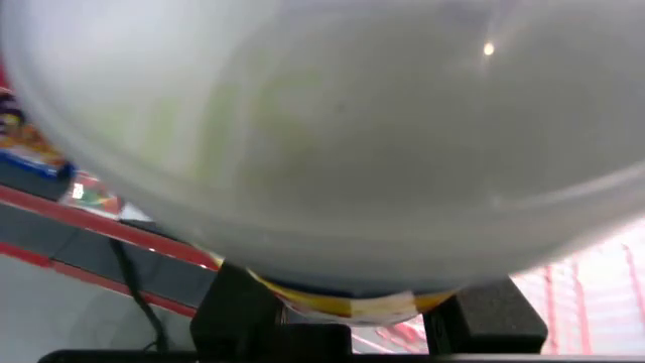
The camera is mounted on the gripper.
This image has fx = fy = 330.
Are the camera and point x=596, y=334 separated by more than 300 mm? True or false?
true
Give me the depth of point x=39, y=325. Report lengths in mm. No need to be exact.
987 mm
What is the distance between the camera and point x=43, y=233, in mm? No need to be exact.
1034 mm
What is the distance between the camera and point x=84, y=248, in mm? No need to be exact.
1020 mm
